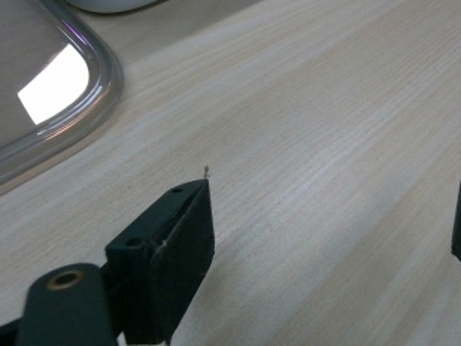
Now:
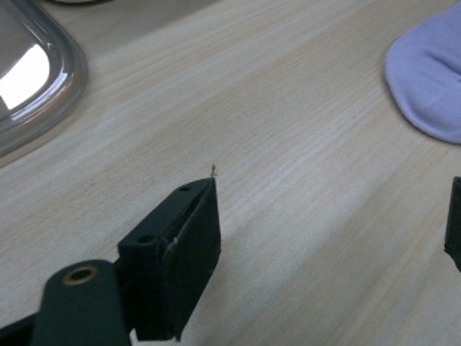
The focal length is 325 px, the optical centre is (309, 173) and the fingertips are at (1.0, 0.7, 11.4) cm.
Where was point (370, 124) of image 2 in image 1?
[398, 127]
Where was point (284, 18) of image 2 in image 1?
[308, 24]
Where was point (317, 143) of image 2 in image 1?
[345, 147]
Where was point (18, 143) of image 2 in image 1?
[59, 148]
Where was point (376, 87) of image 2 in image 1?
[403, 90]
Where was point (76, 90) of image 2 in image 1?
[112, 97]
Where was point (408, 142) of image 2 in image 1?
[436, 145]
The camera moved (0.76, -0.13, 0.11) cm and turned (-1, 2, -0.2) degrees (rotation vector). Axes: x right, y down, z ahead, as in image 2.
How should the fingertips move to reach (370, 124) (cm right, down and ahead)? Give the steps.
In image 1: (398, 127)
Lens distortion: small
Corrected for the turn = (398, 127) rotated by (1, -2, 0.2) degrees = (386, 122)
Disparity in x = 386 - 370 = 16 px
Pixels from centre = 386 - 309 = 77 px
Depth = (focal length * move right - pixels from centre * move ahead) / disparity = (325 * 0.76 - 77 * 0.11) / 16 = (247 - 8.47) / 16 = 238.53 / 16 = 14.9 cm
Right of the camera = (x - centre x) * depth / focal length = (370 - 309) * 14.9 / 325 = 2.8 cm
Down from the camera = (y - centre y) * depth / focal length = (124 - 173) * 14.9 / 325 = -2.2 cm
From the fingertips = (right, down, depth) - fingertips = (2.8, -2.2, 14.9) - (1.0, 0.7, 11.4) = (1.8, -2.9, 3.5) cm
Is that point where the fingertips would close? no
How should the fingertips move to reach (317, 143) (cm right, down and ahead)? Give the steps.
In image 1: (345, 147)
Lens distortion: small
Corrected for the turn = (345, 147) rotated by (1, -2, 0.2) degrees = (334, 141)
Disparity in x = 334 - 317 = 17 px
Pixels from centre = 334 - 309 = 25 px
Depth = (focal length * move right - pixels from centre * move ahead) / disparity = (325 * 0.76 - 25 * 0.11) / 17 = (247 - 2.75) / 17 = 244.25 / 17 = 14.4 cm
Right of the camera = (x - centre x) * depth / focal length = (317 - 309) * 14.4 / 325 = 0.4 cm
Down from the camera = (y - centre y) * depth / focal length = (143 - 173) * 14.4 / 325 = -1.3 cm
From the fingertips = (right, down, depth) - fingertips = (0.4, -1.3, 14.4) - (1.0, 0.7, 11.4) = (-0.6, -2.0, 3.0) cm
Is that point where the fingertips would close? no
